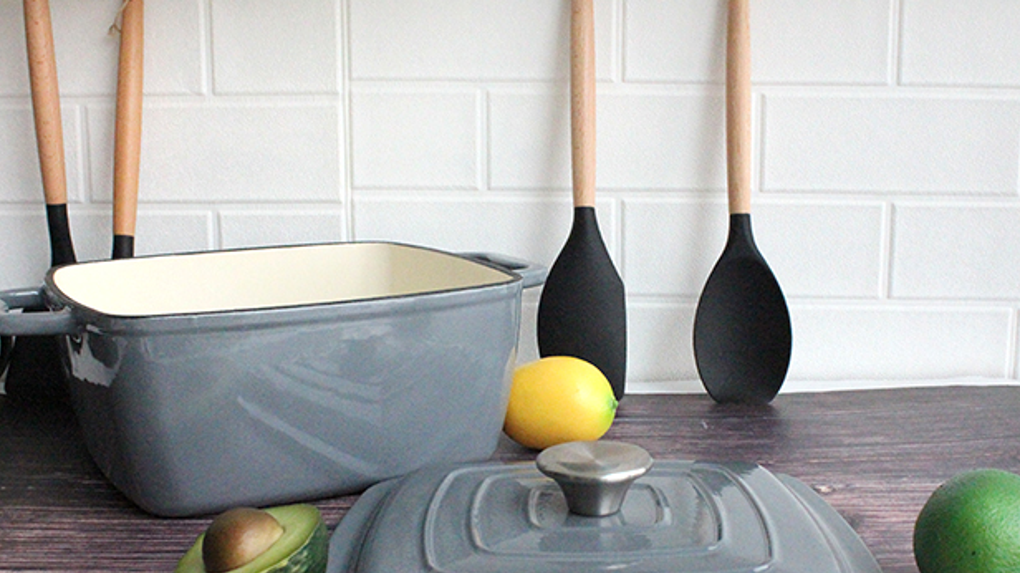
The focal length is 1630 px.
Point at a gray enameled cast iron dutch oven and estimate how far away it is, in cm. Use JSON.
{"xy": [280, 366], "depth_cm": 87.3}
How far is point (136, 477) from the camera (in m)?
0.881
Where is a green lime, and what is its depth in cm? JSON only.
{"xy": [984, 540], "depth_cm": 75.1}
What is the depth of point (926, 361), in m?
1.263
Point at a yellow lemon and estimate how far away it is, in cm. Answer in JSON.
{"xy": [558, 403], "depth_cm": 103.1}
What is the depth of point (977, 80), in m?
1.215
